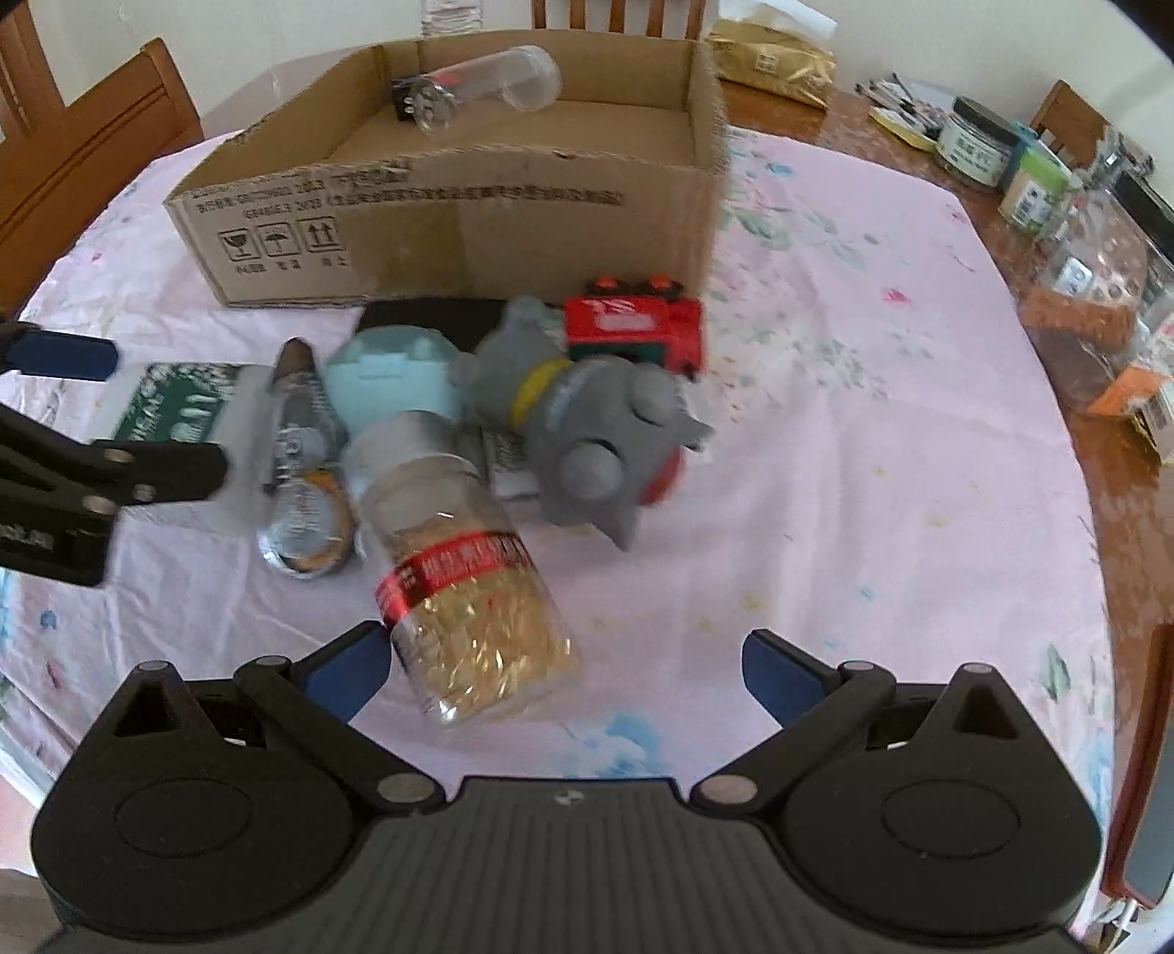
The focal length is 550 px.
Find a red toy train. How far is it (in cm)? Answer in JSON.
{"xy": [650, 323], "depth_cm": 17.6}
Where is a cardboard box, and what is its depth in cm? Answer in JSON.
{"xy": [332, 200], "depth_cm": 18.1}
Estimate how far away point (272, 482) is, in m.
0.157
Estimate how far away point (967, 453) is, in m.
0.202
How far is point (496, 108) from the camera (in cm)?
28.5
